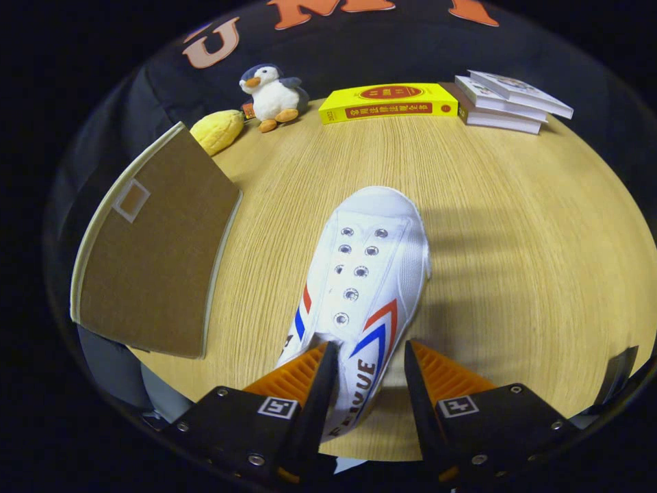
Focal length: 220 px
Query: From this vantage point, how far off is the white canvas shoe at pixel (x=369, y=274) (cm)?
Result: 13.9
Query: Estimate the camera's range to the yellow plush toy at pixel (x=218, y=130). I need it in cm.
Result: 43.2
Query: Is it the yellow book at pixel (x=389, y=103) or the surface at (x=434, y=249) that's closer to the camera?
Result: surface at (x=434, y=249)
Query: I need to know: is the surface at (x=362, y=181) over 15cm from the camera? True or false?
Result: true
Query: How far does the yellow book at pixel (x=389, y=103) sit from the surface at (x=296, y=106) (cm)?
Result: 22.6
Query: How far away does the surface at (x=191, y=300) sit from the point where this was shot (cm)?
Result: 20.5
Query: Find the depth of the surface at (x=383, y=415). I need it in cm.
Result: 12.0
